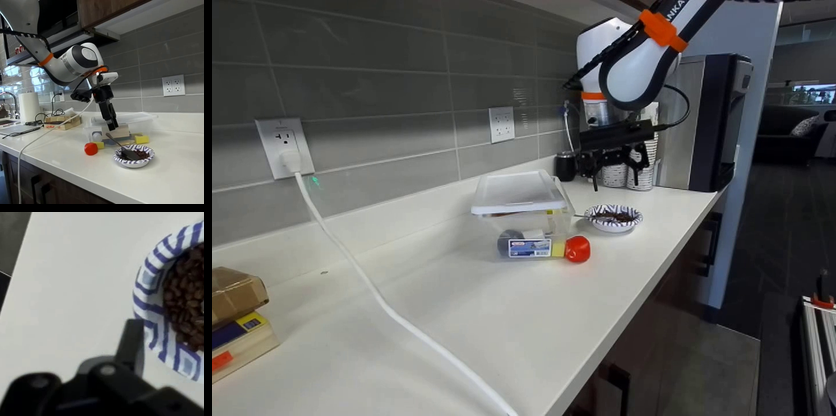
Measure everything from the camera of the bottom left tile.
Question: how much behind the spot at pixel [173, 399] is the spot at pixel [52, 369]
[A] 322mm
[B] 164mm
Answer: [A]

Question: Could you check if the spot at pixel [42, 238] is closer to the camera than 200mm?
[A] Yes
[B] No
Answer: [B]

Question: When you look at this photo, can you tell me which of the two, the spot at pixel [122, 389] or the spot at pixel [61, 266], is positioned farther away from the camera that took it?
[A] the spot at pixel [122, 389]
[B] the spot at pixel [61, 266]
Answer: [B]

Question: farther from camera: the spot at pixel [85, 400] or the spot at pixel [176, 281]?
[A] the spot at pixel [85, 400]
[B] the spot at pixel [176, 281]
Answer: [B]

